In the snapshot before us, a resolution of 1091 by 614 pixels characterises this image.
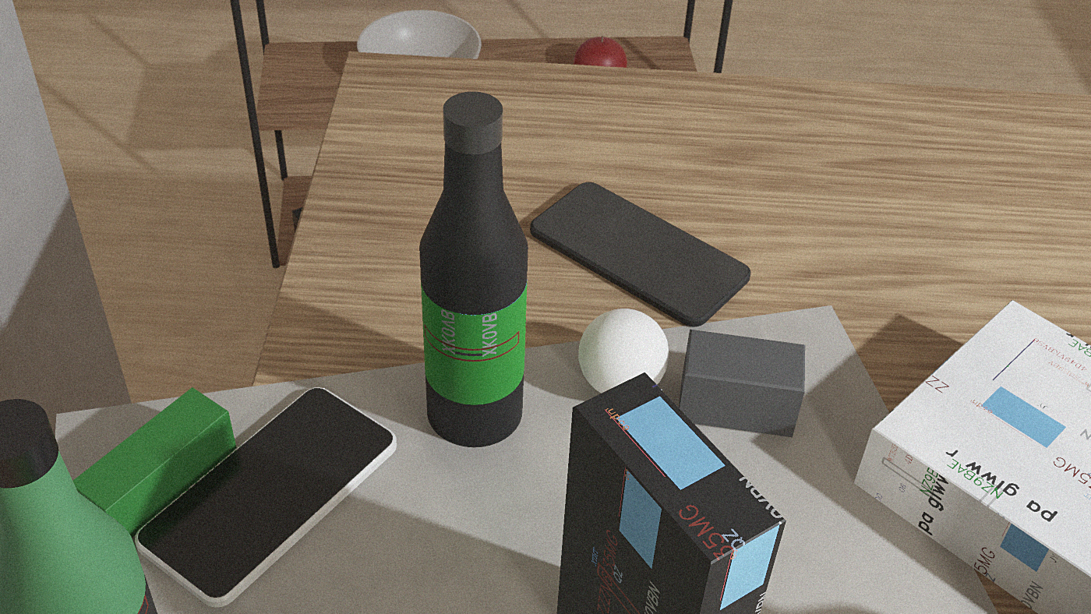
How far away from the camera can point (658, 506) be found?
20.98 inches

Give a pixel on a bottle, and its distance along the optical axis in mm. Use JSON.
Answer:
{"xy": [474, 284], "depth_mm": 680}

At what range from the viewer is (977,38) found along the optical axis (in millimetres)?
2488

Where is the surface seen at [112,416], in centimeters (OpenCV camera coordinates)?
(-26.7, 6.8, 78.5)

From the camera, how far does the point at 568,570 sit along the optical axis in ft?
2.13

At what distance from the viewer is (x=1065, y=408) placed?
746 mm

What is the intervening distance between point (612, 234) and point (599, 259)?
0.096ft

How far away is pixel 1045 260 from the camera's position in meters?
0.92

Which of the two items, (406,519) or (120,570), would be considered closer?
(120,570)

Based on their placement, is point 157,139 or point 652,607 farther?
point 157,139

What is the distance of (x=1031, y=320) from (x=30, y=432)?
0.59m

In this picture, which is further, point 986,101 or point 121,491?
point 986,101

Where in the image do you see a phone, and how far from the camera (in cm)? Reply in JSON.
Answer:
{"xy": [641, 253], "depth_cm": 89.5}

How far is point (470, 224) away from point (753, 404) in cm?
22.3

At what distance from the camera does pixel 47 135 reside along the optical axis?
116.1 centimetres

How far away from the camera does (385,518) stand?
738 mm

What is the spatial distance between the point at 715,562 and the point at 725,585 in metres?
0.03

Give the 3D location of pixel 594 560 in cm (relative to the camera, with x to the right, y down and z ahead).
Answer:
(2.4, 12.3, 61.5)

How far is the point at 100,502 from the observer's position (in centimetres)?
69.5
